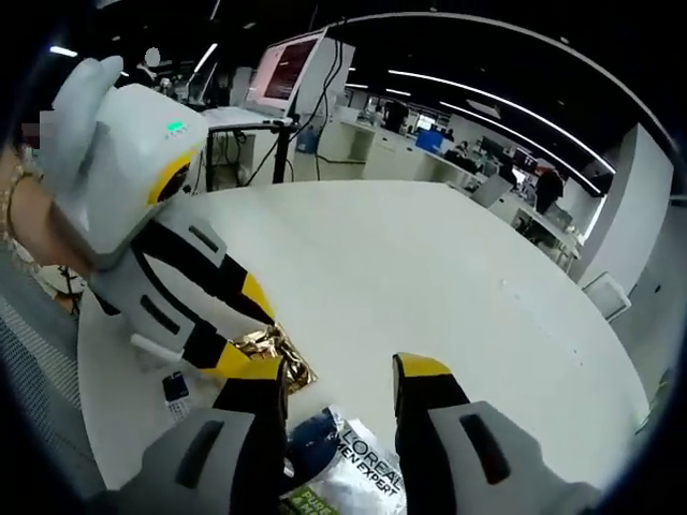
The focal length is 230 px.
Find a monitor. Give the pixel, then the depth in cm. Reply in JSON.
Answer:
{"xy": [288, 67], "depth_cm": 40.0}

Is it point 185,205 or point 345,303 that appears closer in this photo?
point 185,205

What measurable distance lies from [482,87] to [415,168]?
11.570 ft

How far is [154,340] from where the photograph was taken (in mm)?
80

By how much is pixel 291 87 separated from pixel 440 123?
5.832 meters

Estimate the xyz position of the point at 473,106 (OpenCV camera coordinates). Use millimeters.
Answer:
(3450, -3907, 4110)

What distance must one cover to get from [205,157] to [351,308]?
159.7 centimetres

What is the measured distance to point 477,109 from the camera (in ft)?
13.553

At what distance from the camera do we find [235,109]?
1.693 feet

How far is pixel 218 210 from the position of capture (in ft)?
1.086

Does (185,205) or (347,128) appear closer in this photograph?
(185,205)

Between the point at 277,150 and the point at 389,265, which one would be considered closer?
the point at 389,265

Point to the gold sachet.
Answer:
(277,352)

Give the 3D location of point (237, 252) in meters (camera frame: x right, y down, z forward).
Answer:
(-0.128, -0.007, 0.265)

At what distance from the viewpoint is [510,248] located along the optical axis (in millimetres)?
531

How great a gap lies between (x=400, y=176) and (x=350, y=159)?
1.444 m

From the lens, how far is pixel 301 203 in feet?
1.345

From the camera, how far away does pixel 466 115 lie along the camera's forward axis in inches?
171.75

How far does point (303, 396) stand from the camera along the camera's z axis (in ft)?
0.498
